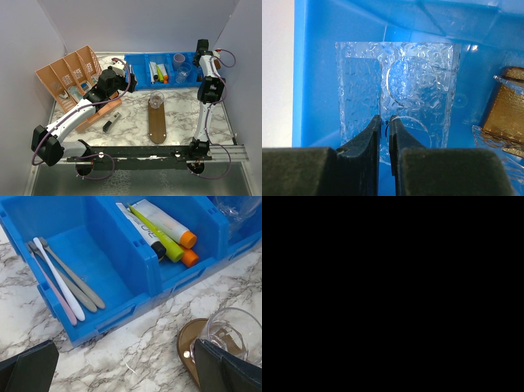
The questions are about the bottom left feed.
> What is the projected distance from the fingertips to the bin at (113,321) along the approach direction in cm?
15.0 centimetres.
> Check: the bin at (113,321) lies to the left of the end effector? Reply YES or NO.
YES.
